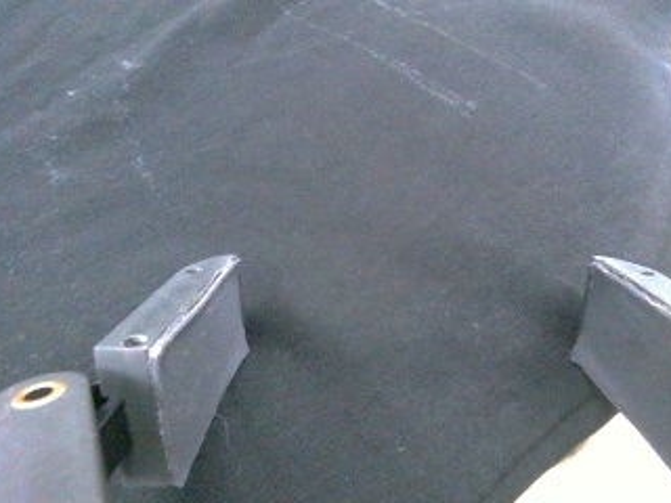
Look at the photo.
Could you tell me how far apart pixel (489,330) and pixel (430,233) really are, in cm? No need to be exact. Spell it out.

Three centimetres

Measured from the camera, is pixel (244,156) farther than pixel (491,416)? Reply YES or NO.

YES

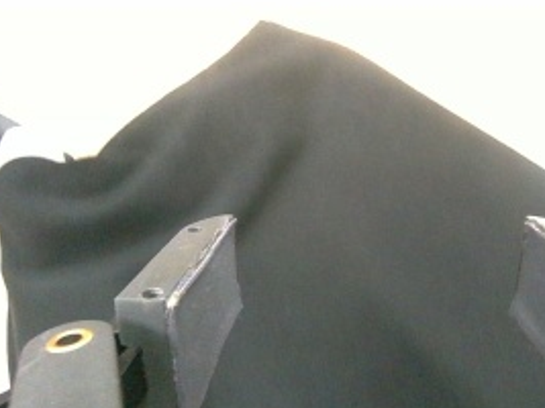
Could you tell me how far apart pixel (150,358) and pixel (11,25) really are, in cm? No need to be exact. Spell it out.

Thirty-one centimetres

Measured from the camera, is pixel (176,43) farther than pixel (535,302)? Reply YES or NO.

YES

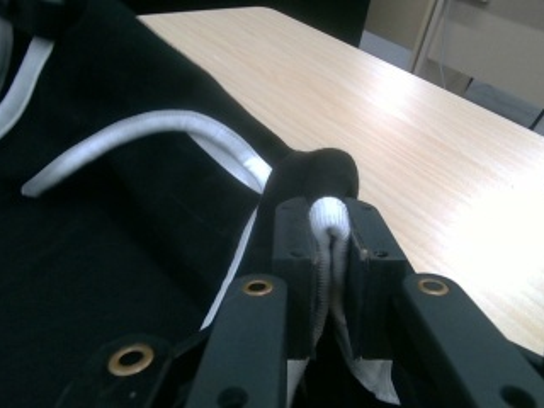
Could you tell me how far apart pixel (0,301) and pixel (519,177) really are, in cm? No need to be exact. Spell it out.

Thirty-seven centimetres

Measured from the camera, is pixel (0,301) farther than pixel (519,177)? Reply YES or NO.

NO

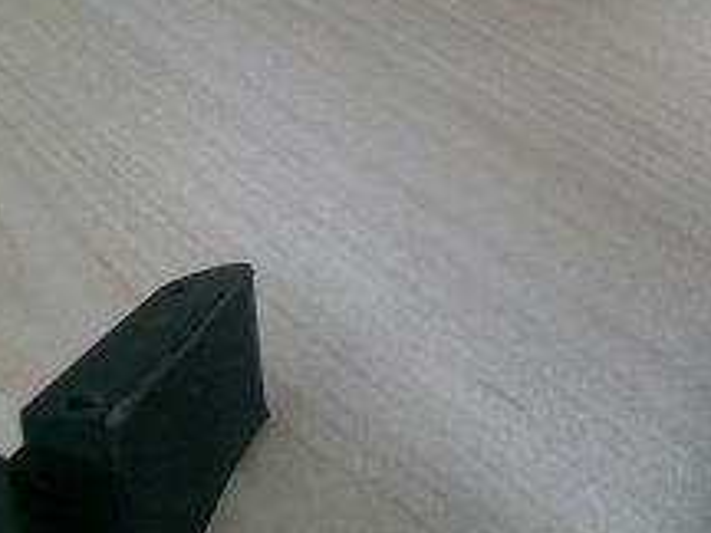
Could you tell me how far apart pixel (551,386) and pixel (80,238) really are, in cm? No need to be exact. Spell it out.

Eight centimetres

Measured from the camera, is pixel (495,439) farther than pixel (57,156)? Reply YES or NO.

NO

